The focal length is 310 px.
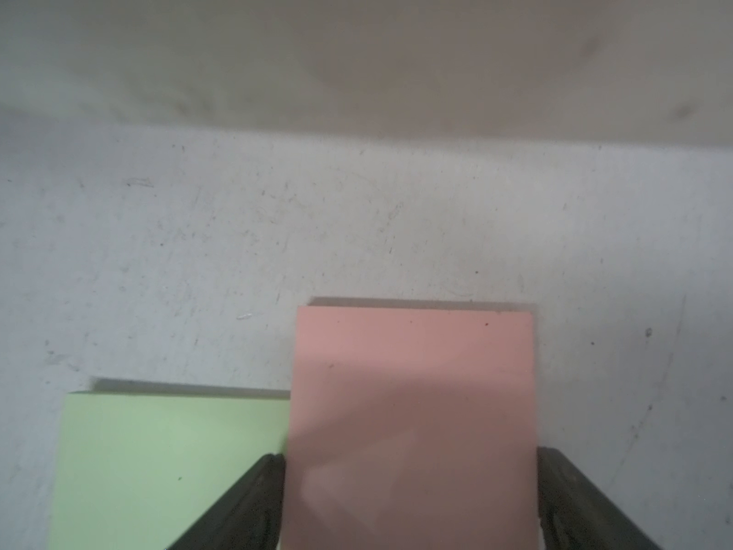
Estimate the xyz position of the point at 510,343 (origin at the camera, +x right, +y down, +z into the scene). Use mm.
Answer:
(45, 20, 92)

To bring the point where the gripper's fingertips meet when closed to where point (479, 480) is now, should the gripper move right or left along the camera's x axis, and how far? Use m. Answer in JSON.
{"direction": "right", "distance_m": 0.023}

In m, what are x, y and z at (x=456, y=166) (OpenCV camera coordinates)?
(0.032, -0.036, 0.108)

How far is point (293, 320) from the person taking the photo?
10.6cm

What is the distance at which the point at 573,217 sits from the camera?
103 millimetres

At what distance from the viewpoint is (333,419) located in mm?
91

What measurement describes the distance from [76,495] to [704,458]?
0.669ft

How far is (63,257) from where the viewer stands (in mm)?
117

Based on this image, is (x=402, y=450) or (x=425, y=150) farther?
(x=425, y=150)

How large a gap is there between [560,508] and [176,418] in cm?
11.7

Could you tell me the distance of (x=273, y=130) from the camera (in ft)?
0.38

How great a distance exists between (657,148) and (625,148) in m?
0.01

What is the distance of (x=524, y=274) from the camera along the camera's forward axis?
0.10 metres

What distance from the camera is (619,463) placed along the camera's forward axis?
9.1cm

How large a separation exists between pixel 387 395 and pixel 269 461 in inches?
1.44

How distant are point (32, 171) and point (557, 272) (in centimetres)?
19.3

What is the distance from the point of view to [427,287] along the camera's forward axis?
0.340ft

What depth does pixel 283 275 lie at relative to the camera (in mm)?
109

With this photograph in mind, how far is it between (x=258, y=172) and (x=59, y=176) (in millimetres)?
75

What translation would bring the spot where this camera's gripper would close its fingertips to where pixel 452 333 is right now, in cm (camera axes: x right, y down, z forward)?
(1.7, -3.7, 0.0)

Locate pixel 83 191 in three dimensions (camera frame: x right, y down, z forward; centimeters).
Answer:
(-10.4, -2.8, 12.0)

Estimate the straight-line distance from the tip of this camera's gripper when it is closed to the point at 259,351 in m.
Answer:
0.06
